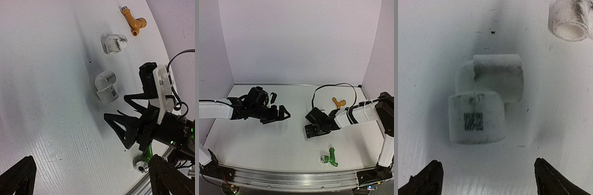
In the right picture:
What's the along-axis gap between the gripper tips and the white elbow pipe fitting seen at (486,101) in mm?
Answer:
The white elbow pipe fitting seen at (486,101): 6 mm.
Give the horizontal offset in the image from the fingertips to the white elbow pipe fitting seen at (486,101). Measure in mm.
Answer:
Should be 3 mm left.
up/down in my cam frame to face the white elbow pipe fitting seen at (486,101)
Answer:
Should be up.
